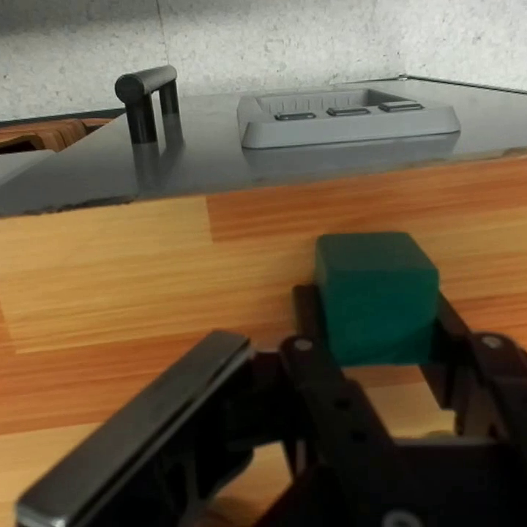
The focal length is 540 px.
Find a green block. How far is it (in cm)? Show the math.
Location: (382, 311)
Opposite edges: (321, 301), (440, 297)
Apparent span = √((440 - 321)² + (301 - 297)²) = 119 px
True span ≈ 3.2 cm
Depth = focal length × true span / apparent span = 540 × 3.2 / 119 = 14.5 cm
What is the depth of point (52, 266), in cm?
16.9
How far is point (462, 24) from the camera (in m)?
0.704
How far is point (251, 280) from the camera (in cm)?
17.4
